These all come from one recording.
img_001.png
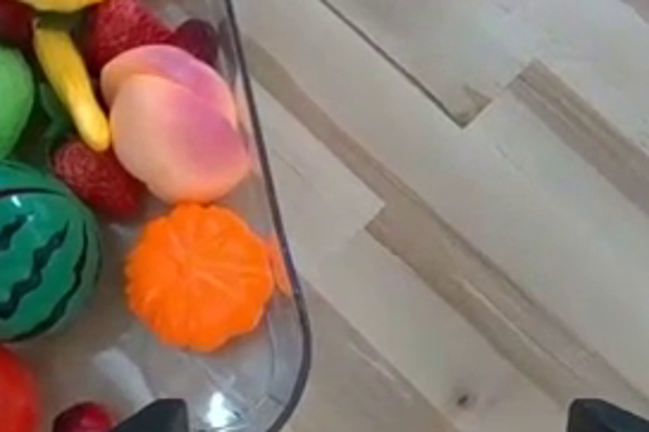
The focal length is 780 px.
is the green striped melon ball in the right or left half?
left
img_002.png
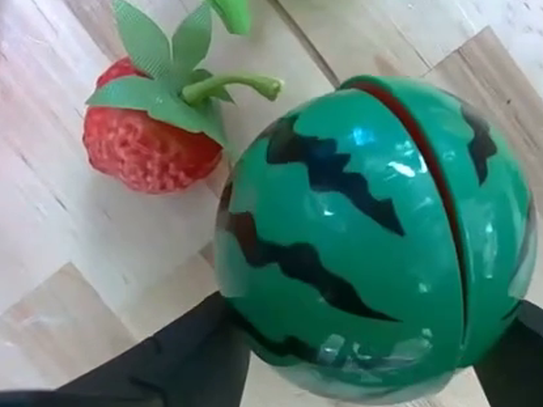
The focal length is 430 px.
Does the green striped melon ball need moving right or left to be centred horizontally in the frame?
left
